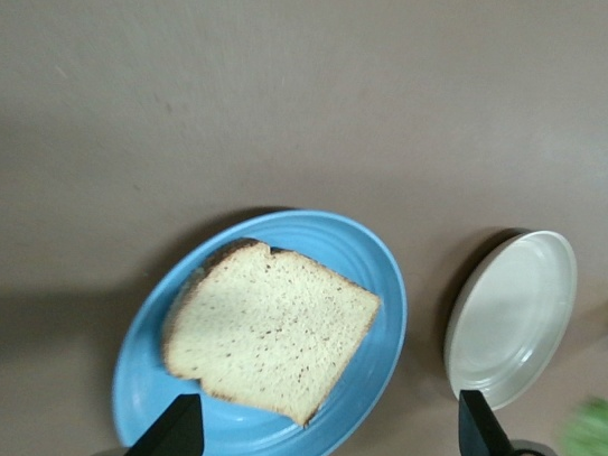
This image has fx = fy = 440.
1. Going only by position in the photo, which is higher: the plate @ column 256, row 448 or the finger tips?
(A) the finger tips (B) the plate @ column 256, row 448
(A) the finger tips
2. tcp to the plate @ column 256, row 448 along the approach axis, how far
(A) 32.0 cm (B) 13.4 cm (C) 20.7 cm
(B) 13.4 cm
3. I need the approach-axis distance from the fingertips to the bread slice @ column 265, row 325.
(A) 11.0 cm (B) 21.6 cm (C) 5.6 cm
(A) 11.0 cm
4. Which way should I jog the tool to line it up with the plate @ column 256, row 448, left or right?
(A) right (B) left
(B) left
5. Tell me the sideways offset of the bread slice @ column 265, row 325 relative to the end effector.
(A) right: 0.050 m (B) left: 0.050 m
(B) left: 0.050 m
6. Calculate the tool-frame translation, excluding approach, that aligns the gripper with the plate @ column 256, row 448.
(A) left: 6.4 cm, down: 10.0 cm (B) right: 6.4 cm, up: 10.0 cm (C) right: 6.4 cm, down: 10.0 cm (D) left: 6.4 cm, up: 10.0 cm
(A) left: 6.4 cm, down: 10.0 cm
